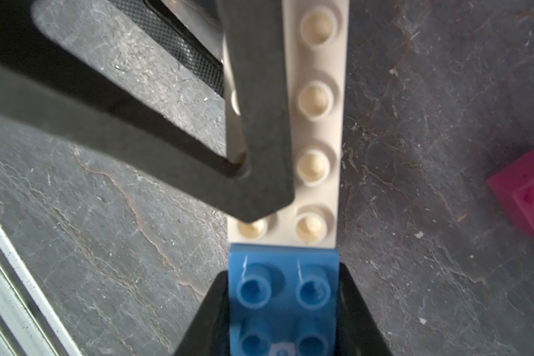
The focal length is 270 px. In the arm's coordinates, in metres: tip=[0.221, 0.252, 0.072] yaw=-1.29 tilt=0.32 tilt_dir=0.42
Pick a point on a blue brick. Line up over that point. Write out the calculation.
Blue brick: at (283, 307)
Spot straight below the gripper: (277, 292)
Offset right in the image ≈ 0.002 m
Offset up in the image ≈ 0.011 m (measured parallel to the ground, though from here the point appears below the landing spot)
Image right, in the arm's axes = (cos(yaw), sin(yaw)) = (cos(-1.29), sin(-1.29)) = (0.277, -0.961)
Image up, in the arm's axes = (-sin(yaw), cos(yaw)) = (0.961, 0.277)
Move = offset right × image right + offset up × image up = 0.002 × (0.277, -0.961) + 0.011 × (0.961, 0.277) = (0.011, 0.001) m
Goal = tip + move = (0.221, 0.252) + (0.011, 0.001) = (0.232, 0.253) m
Length of the move = √(0.011² + 0.001²) = 0.011 m
Lined up already (within 0.02 m)? 0.011 < 0.02, so yes
